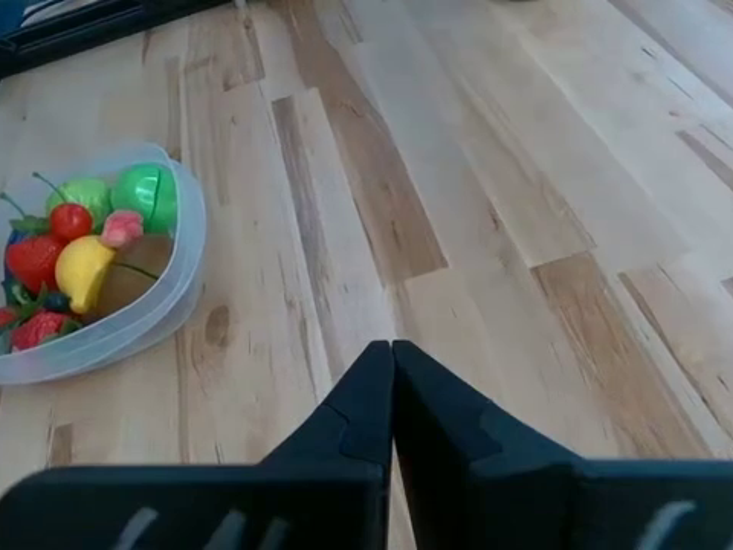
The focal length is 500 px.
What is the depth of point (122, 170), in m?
0.360
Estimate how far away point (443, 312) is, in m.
0.299
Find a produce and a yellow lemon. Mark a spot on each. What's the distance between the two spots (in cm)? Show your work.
Produce: at (144, 191), depth ≈ 34.3 cm
Yellow lemon: at (86, 257), depth ≈ 31.4 cm
Gap in the image plane ≈ 5.3 cm
Depth gap = 34.3 − 31.4 = 2.9 cm
Distance = √(gap in the image plane² + depth gap²) = √(5.3² + 2.9²) = 6.0 cm
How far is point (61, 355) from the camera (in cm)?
27.9
